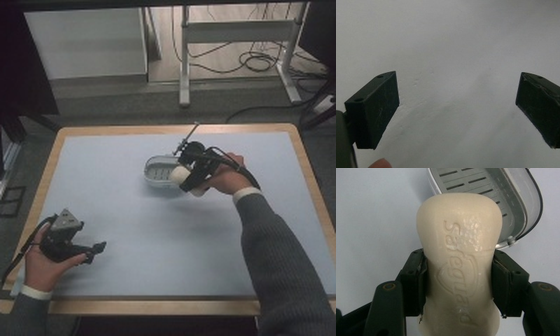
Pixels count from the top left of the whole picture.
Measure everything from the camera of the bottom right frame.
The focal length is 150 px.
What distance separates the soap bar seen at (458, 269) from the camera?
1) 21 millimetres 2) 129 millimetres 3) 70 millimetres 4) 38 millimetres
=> 3) 70 millimetres
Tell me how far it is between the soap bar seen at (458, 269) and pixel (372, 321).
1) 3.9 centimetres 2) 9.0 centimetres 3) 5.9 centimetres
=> 1) 3.9 centimetres
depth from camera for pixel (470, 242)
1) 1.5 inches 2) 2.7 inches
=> 2) 2.7 inches
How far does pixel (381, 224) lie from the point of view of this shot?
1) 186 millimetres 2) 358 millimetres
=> 1) 186 millimetres
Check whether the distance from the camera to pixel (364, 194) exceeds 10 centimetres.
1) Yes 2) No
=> 1) Yes
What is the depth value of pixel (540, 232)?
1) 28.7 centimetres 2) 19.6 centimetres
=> 2) 19.6 centimetres
